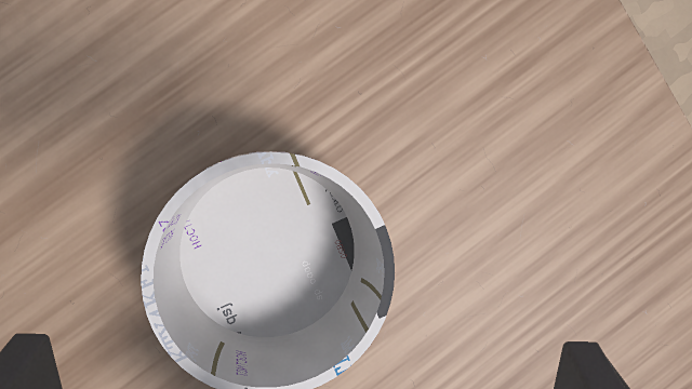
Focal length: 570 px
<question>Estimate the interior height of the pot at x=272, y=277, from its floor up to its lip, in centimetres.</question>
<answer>5.0</answer>
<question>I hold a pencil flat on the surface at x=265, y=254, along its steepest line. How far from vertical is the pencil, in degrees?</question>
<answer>90</answer>
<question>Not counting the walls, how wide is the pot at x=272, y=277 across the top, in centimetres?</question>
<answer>10.2</answer>
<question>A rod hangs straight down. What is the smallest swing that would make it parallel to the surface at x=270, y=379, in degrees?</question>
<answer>1</answer>
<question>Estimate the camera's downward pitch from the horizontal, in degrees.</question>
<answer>79</answer>
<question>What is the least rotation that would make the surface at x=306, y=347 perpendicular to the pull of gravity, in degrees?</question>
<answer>82</answer>
